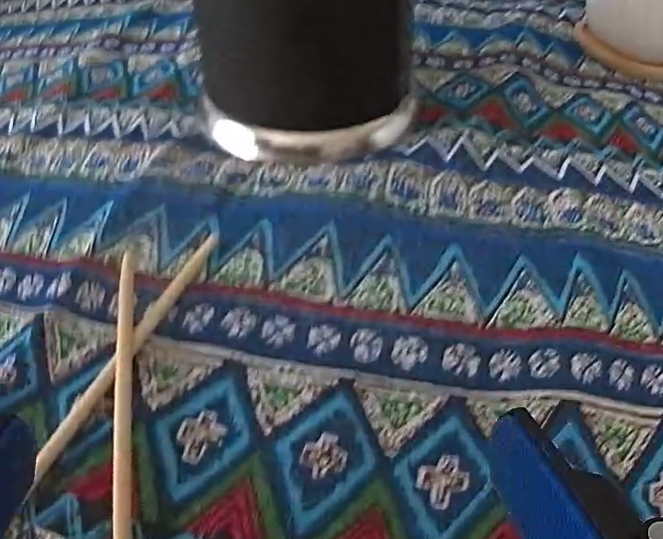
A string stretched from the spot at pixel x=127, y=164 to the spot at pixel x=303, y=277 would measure 4.3 inches.
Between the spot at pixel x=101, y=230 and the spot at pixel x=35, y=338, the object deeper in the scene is the spot at pixel x=101, y=230.
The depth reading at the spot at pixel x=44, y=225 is 8.8 inches.
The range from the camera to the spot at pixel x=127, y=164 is 9.9 inches.
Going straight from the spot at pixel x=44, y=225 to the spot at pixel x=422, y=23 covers 11.0 inches.
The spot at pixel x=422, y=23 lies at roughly 14.3 inches from the camera.
